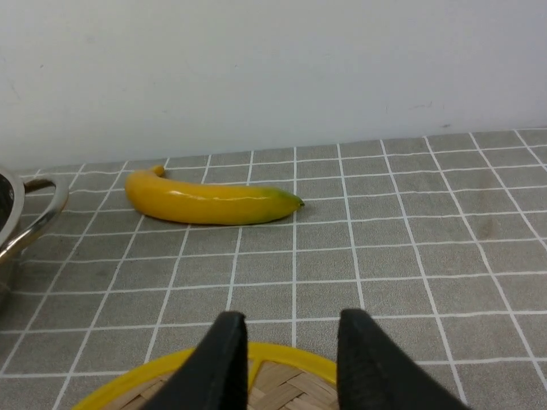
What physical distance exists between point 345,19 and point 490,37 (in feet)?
0.45

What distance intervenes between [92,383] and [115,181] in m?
0.26

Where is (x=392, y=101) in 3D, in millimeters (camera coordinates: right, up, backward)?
(121, 105, -527)

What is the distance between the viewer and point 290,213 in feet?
1.47

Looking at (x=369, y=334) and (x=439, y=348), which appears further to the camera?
(x=439, y=348)

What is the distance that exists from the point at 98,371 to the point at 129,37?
1.052 feet

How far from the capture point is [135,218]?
1.541 feet

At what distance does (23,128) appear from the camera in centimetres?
56.2

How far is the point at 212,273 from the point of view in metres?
0.39

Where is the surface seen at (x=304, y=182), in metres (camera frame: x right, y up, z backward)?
(0.029, 0.021, -0.490)

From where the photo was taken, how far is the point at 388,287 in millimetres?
359

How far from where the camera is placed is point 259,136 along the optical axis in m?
0.56

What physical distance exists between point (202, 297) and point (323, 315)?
0.292 feet

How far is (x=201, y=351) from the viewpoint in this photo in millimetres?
94

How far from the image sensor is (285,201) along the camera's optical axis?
433 millimetres

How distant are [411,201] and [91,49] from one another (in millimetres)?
338

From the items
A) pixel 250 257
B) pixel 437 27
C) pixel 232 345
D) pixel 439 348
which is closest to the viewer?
pixel 232 345

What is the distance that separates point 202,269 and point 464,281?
0.19m

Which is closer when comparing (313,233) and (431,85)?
(313,233)

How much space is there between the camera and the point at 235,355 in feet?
0.31

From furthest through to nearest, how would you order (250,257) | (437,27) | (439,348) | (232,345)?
1. (437,27)
2. (250,257)
3. (439,348)
4. (232,345)

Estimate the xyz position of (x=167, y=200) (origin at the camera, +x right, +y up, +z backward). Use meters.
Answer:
(-0.090, 0.004, -0.442)

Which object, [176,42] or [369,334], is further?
[176,42]
